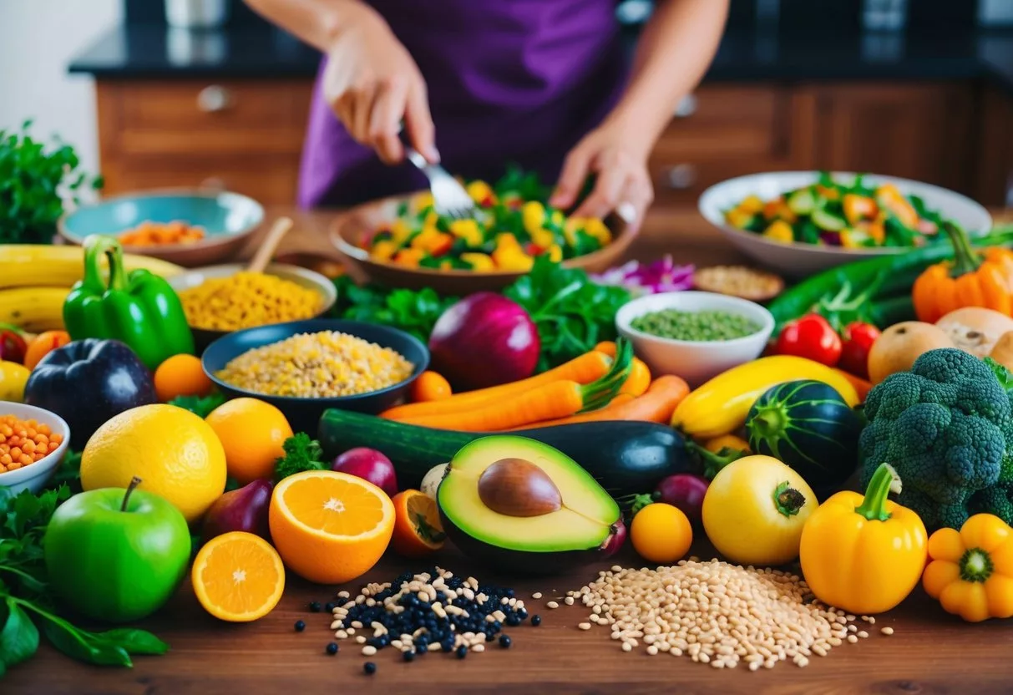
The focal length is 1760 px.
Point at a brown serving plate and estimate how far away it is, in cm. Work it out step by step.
Position in the image: (436, 277)
Endpoints: (334, 246), (614, 263)
Apparent size = √((614 - 334)² + (263 - 246)²) = 281 px
True size ≈ 23.1 cm
Distance from the camera = focal length × true size / apparent size = 1760 × 23.1 / 281 = 144.7 cm
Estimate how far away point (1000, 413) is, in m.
1.103
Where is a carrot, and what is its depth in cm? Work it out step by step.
Position in the image: (512, 389)
Endpoints: (380, 415), (611, 361)
Apparent size = √((611 - 380)² + (415 - 361)²) = 237 px
True size ≈ 17.0 cm
Distance from the camera = focal length × true size / apparent size = 1760 × 17.0 / 237 = 126.2 cm
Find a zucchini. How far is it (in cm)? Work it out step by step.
Position in the image: (581, 442)
Endpoints: (320, 436), (688, 457)
Apparent size = √((688 - 320)² + (457 - 436)²) = 369 px
True size ≈ 24.6 cm
Distance from the camera = focal length × true size / apparent size = 1760 × 24.6 / 369 = 117.3 cm
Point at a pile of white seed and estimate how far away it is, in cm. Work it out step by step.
Position in the image: (717, 615)
Endpoints: (569, 594), (890, 633)
Apparent size = √((890 - 569)² + (633 - 594)²) = 323 px
True size ≈ 19.6 cm
Distance from the camera = focal length × true size / apparent size = 1760 × 19.6 / 323 = 106.8 cm
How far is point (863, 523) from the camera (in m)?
1.063
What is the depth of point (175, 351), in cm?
132.0
